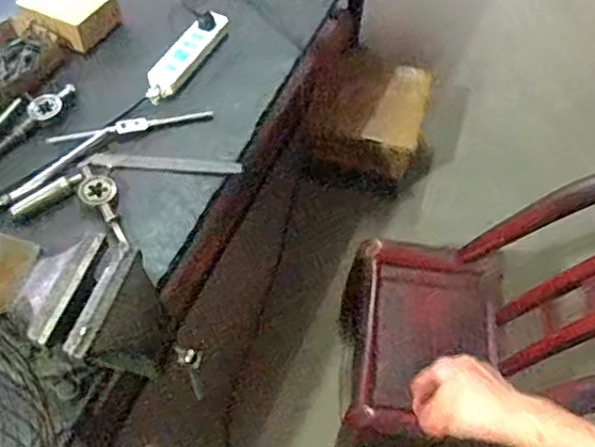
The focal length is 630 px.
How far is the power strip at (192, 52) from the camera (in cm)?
117.3
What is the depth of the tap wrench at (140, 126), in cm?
109.7
